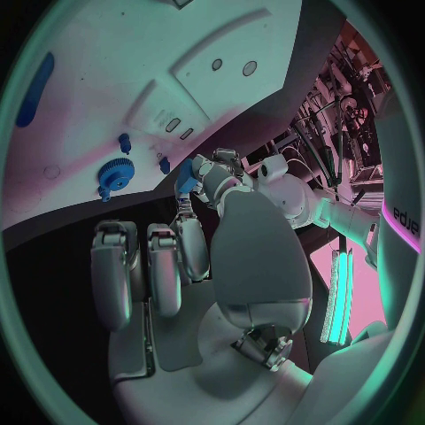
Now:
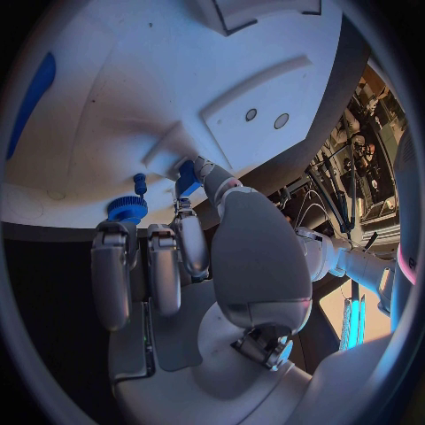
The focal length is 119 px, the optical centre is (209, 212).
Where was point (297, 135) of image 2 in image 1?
[273, 85]
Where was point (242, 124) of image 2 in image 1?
[209, 74]
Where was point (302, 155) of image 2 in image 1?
[284, 106]
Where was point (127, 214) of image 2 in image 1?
[117, 175]
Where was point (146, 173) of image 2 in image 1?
[129, 132]
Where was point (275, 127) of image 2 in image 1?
[244, 74]
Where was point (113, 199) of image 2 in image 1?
[103, 164]
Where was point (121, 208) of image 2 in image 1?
[111, 171]
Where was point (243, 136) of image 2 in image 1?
[213, 85]
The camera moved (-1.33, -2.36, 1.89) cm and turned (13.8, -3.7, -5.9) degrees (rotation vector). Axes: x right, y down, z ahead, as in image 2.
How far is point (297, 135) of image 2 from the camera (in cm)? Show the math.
Same point in image 1: (273, 85)
Lens distortion: too large to triangulate
Depth ≈ 15.5 cm
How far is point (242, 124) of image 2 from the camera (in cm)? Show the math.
Same point in image 1: (209, 74)
Lens distortion: too large to triangulate
Depth ≈ 10.3 cm
